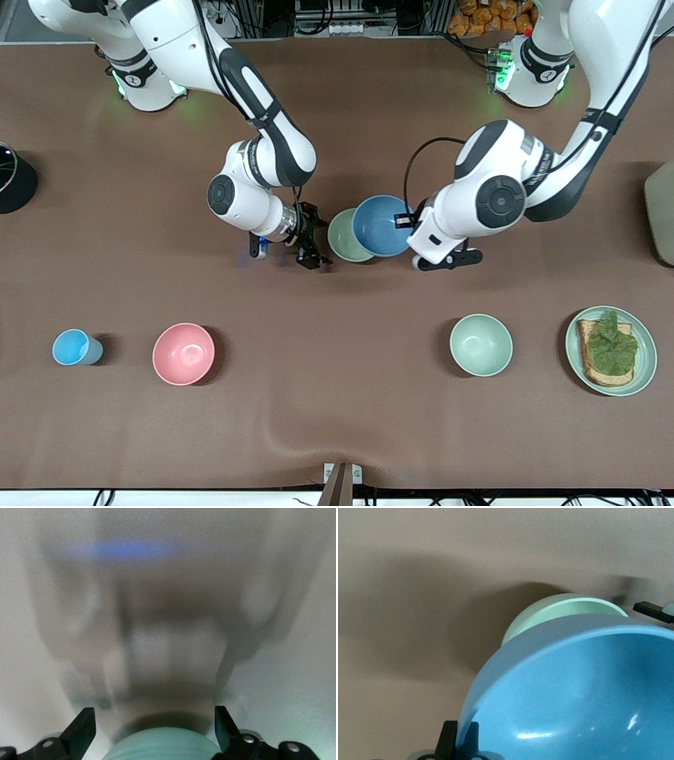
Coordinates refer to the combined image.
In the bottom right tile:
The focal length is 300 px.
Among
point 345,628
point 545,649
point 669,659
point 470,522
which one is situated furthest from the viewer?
point 345,628

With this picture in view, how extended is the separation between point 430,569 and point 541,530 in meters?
0.11

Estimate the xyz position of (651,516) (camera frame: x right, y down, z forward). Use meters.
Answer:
(0.135, -0.110, 0.292)

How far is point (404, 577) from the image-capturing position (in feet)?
0.88

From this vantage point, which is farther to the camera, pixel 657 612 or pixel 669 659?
pixel 657 612

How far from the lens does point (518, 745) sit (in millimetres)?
191

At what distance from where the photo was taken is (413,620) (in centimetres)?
29.2

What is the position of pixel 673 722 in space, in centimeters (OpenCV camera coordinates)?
(9.2, 4.9, 17.3)

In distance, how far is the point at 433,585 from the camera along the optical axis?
27.9 cm

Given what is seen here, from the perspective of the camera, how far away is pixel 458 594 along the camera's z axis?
288 millimetres

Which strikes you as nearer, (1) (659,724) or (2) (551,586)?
(1) (659,724)

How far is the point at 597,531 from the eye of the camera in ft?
0.94

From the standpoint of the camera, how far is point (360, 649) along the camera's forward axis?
0.965ft

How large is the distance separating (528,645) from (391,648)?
215 millimetres

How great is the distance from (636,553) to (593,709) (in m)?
0.18

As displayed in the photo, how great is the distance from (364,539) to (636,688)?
23.7 cm

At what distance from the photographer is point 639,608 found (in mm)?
308

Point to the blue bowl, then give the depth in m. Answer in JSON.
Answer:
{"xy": [601, 709], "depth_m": 0.197}
